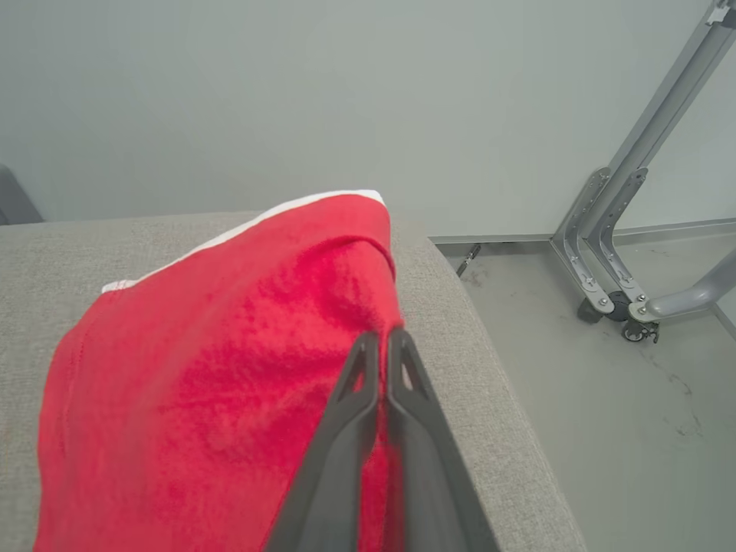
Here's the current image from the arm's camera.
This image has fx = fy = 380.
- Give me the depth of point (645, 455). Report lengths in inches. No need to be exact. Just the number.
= 22
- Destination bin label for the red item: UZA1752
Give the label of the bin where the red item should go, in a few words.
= Bin UZA1752
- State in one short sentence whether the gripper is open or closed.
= The gripper is closed, with its fingertips pinched together.
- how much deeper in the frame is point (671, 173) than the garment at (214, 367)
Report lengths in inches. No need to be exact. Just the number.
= 23
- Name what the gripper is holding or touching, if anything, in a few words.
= A piece of red cloth
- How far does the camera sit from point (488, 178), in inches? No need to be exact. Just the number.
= 26
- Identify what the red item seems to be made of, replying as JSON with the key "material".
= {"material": "fabric"}
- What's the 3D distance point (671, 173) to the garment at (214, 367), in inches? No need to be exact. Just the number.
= 35
